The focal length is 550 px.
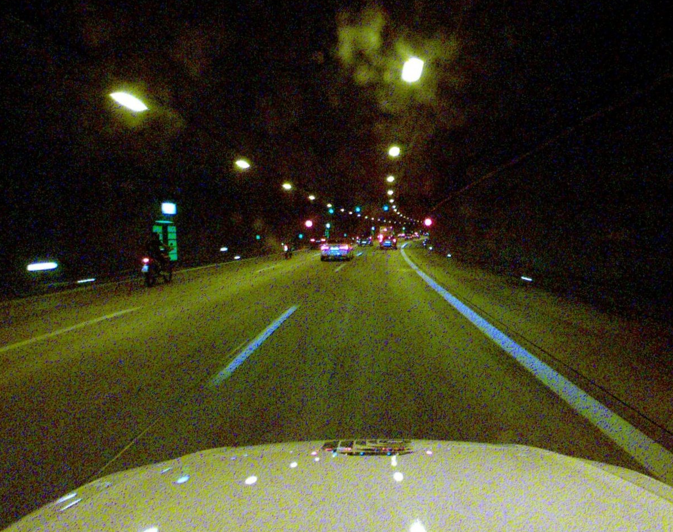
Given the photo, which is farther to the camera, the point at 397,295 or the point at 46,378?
the point at 397,295

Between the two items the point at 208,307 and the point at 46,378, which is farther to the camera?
the point at 208,307

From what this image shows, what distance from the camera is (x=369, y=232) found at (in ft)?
232

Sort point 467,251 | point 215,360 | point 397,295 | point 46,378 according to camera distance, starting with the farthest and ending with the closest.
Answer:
point 467,251
point 397,295
point 215,360
point 46,378

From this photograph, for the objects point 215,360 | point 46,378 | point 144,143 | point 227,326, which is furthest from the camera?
point 144,143

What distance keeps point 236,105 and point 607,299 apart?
10.1 meters

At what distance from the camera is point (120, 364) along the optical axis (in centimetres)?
684

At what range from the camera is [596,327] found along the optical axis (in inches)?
343

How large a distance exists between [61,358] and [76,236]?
45.5 ft

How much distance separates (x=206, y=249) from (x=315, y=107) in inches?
816

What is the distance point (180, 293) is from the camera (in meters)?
15.6

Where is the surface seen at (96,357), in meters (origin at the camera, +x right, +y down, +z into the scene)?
(-3.11, 1.16, 7.34)

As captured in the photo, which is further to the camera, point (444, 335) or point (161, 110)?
point (161, 110)

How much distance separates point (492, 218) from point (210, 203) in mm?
18307

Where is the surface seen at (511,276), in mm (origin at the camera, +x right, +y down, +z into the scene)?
(5990, 313, 18434)

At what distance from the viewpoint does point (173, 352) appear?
7.49 m

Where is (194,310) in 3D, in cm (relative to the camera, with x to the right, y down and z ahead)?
(-297, 90, 1177)

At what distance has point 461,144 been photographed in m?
22.3

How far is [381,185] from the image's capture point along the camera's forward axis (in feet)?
129

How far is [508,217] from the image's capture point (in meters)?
22.1

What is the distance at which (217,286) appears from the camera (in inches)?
671

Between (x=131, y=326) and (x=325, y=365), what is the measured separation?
467cm

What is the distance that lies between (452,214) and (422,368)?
117 ft
